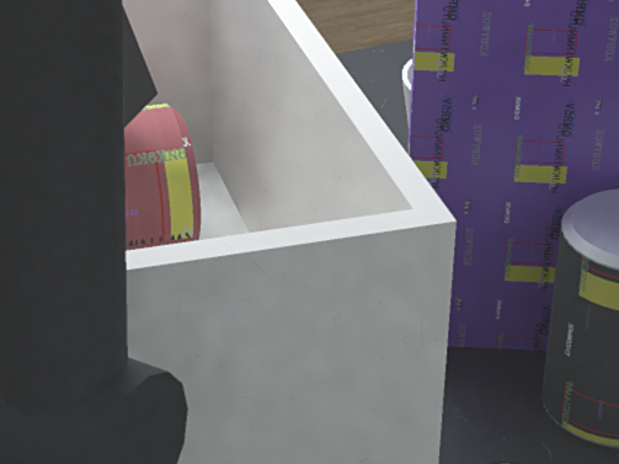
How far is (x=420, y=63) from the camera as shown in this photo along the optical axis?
75.9 cm

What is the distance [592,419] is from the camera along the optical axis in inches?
30.14

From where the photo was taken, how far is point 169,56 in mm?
963

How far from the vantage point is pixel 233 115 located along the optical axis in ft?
3.06

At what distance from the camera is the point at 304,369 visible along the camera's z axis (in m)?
0.65

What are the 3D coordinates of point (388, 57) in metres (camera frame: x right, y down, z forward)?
(0.058, -0.128, 1.156)

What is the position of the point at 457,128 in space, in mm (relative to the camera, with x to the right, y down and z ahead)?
(73, -51, 776)

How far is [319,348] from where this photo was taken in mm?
641

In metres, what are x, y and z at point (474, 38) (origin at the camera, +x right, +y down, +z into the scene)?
(0.079, -0.092, 0.751)

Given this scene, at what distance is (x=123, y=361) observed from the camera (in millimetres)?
517

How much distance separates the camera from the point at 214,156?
1004 millimetres

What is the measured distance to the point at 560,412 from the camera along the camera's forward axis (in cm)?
77.9

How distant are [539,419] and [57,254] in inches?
14.95
